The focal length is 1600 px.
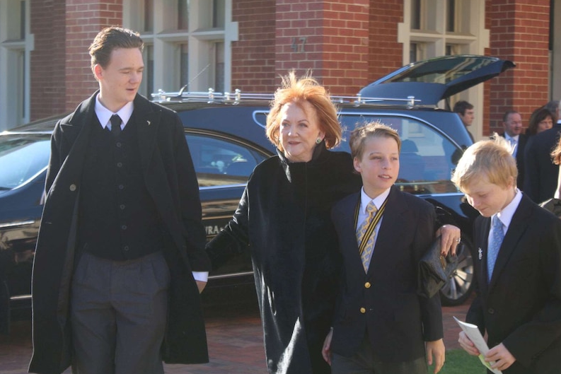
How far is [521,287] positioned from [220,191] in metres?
6.19

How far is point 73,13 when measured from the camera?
20.6 meters

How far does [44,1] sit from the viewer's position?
25.5 m

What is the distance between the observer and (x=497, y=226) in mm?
6193

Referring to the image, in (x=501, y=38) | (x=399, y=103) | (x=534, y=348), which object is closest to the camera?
(x=534, y=348)

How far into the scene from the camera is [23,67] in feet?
87.9

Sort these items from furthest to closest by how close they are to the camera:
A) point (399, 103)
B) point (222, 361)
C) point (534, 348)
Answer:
1. point (399, 103)
2. point (222, 361)
3. point (534, 348)

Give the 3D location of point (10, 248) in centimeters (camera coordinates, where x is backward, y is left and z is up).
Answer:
(-1077, 182, -41)

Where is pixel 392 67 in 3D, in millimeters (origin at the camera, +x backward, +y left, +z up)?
(-20689, -1456, 1547)

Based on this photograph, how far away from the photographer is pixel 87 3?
66.9 ft

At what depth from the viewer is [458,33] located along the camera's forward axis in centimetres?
2190

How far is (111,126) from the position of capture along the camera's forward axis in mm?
6684

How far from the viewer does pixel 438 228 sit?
253 inches

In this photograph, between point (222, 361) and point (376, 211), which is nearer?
point (376, 211)

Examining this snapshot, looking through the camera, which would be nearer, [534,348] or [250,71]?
[534,348]

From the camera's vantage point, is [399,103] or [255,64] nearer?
[399,103]

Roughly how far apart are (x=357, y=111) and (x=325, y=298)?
673 centimetres

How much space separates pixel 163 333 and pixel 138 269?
1.20ft

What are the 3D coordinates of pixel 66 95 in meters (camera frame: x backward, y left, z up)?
(-20.94, 2.80, 1.20)

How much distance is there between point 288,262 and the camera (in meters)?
6.60

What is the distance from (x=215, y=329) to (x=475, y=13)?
10437mm

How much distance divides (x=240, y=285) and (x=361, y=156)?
5.98 meters

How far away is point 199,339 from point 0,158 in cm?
542
